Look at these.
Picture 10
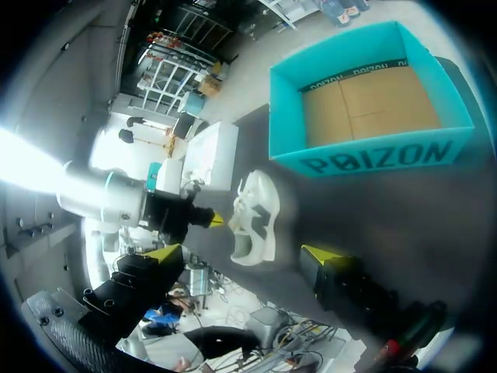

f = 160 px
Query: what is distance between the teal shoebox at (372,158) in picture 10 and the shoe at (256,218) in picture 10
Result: about 0.322m
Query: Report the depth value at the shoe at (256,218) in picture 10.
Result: about 0.439m
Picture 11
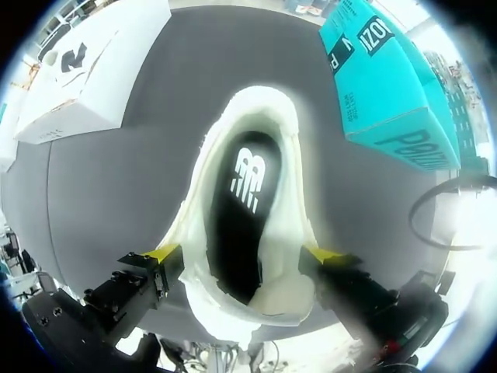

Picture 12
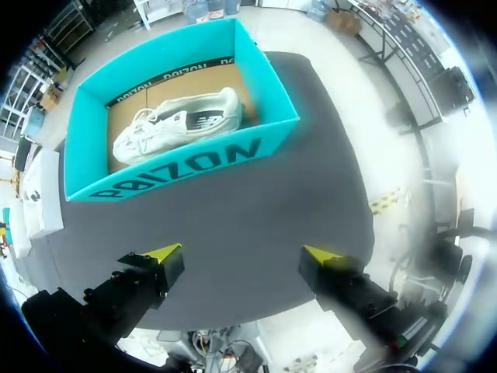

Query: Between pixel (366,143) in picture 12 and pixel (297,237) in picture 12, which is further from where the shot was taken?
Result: pixel (366,143) in picture 12
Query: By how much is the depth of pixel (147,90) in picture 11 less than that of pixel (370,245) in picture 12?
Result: 0.156m
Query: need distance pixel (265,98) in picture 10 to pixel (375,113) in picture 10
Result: about 1.806m
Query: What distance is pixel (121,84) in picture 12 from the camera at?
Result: about 0.267m
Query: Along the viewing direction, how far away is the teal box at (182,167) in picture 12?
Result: about 0.240m
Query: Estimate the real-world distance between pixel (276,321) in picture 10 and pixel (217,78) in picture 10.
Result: about 3.890m
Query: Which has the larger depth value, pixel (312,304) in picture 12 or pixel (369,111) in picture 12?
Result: pixel (369,111) in picture 12
